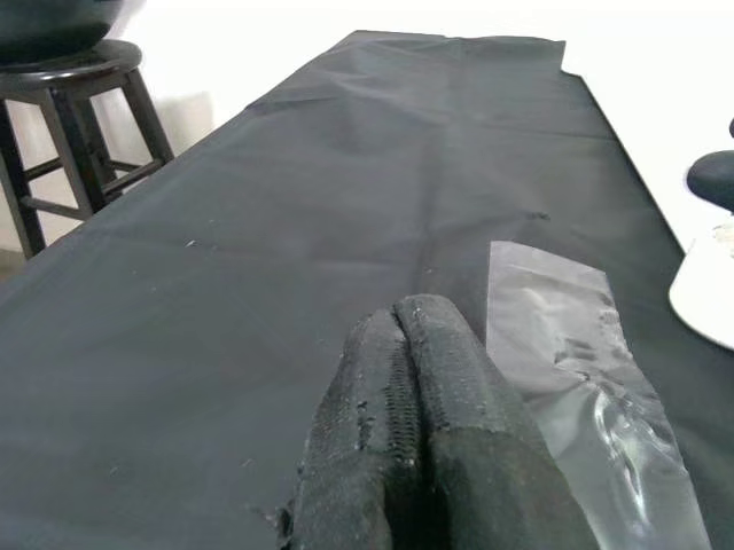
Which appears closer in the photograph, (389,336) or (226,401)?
(389,336)

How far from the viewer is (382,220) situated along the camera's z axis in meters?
0.30

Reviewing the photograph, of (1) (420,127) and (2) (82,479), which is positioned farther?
(1) (420,127)

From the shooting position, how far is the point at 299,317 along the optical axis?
0.732 feet

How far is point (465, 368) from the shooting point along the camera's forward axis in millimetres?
69

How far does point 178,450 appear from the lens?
0.525 feet

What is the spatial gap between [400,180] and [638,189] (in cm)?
17.6

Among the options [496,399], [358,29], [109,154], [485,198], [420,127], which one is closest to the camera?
[496,399]

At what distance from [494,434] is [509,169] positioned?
33.4cm

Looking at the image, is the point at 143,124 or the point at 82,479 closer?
the point at 82,479

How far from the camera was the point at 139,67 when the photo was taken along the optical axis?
0.89 metres

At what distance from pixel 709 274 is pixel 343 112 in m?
0.34

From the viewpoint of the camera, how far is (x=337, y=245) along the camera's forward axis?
275 millimetres

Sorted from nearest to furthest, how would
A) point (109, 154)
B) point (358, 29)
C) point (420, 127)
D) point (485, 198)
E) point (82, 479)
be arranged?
point (82, 479)
point (485, 198)
point (420, 127)
point (358, 29)
point (109, 154)

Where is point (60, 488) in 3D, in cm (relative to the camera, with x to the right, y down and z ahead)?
(-9.9, 6.8, 14.7)

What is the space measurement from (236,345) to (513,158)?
10.88 inches

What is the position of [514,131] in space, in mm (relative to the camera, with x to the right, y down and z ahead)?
(133, -134, 432)

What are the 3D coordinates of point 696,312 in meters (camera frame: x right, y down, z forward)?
(0.152, 0.017, 0.216)

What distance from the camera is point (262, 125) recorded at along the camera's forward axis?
41.8 cm

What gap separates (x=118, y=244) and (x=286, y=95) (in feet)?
0.90

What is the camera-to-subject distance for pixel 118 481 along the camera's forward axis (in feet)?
0.49

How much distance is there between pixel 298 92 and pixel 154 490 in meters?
0.43

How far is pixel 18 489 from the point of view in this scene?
147mm
